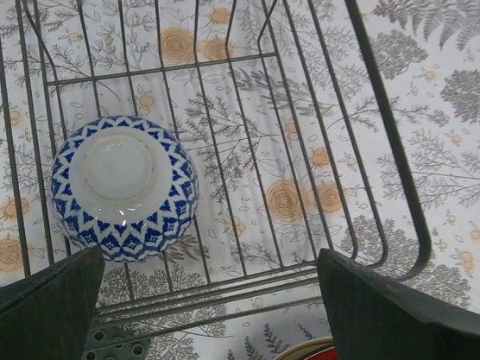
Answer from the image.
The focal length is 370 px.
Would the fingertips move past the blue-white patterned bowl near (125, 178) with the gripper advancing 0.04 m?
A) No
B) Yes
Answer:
A
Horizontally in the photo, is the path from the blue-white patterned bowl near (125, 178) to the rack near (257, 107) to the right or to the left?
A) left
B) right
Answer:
B
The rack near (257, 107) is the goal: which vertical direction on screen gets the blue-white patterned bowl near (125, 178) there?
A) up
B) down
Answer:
A
